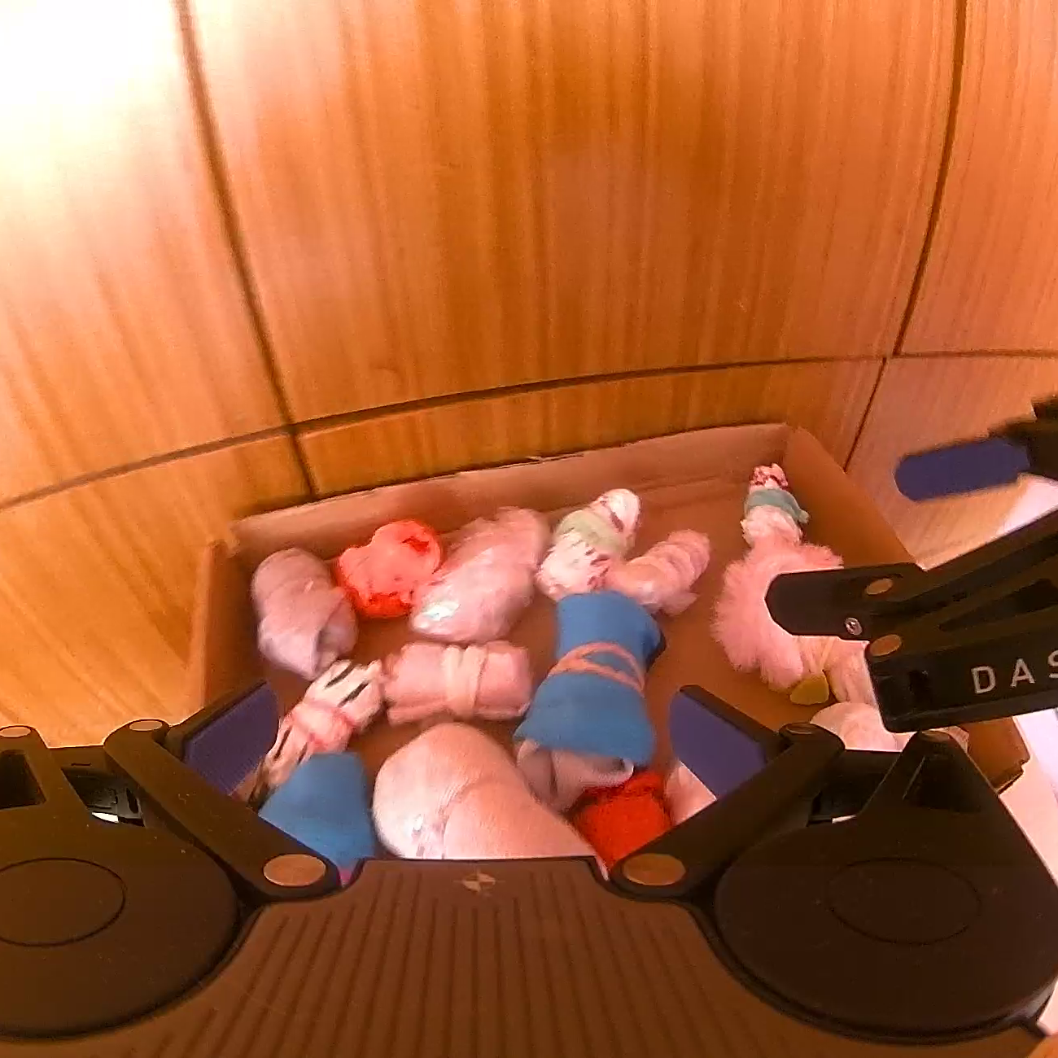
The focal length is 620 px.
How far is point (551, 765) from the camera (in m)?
0.192
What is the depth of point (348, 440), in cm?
26.5
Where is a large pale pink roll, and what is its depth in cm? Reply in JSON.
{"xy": [464, 794], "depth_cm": 17.1}
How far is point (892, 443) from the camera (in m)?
0.343
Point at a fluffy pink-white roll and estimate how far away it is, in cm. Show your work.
Location: (479, 583)
Opposite edges: (448, 553), (526, 607)
Size in pixels = √((526 − 448)² + (607 − 553)²) = 95 px
Real size ≈ 3.8 cm
Distance = focal length × real size ÷ size in pixels = 620 × 3.8 ÷ 95 = 24.8 cm
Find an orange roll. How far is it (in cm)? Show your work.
Location: (391, 565)
Opposite edges: (349, 599), (440, 540)
Size in pixels = √((440 − 349)² + (599 − 540)²) = 108 px
Real size ≈ 4.6 cm
Distance = focal length × real size ÷ size in pixels = 620 × 4.6 ÷ 108 = 26.4 cm
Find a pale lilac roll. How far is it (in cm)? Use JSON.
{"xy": [296, 611], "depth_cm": 23.9}
